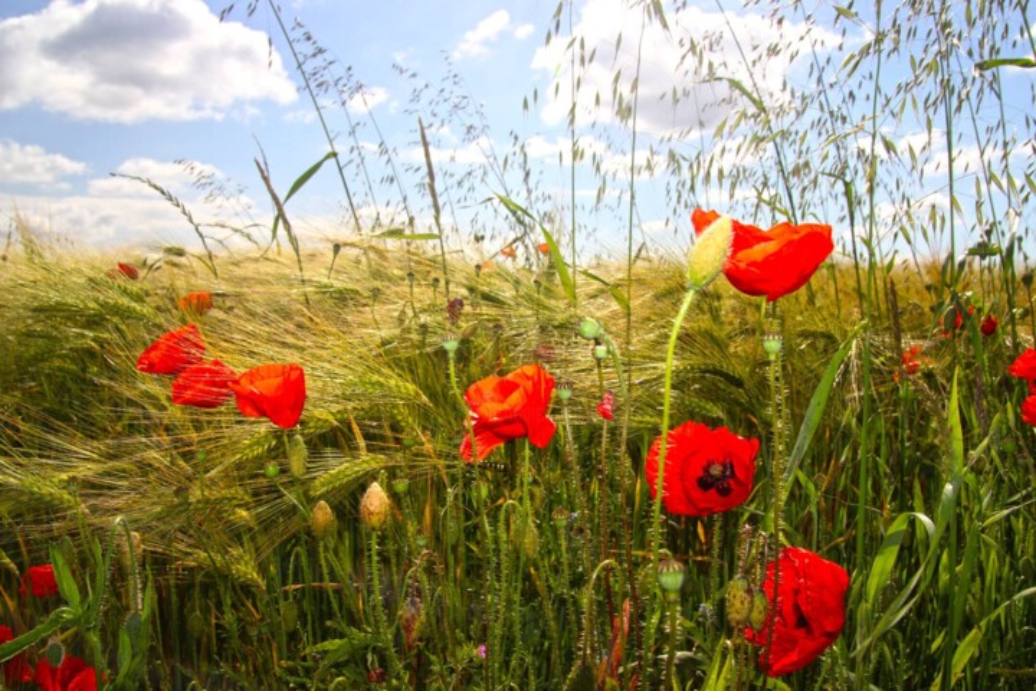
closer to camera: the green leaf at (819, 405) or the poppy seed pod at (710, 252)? poppy seed pod
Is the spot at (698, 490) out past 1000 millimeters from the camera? no
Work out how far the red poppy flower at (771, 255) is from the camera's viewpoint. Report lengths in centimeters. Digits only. 44.4
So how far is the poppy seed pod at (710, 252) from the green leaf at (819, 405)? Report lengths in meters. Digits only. 0.103
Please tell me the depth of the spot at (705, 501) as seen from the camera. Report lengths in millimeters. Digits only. 503
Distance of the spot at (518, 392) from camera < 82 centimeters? yes
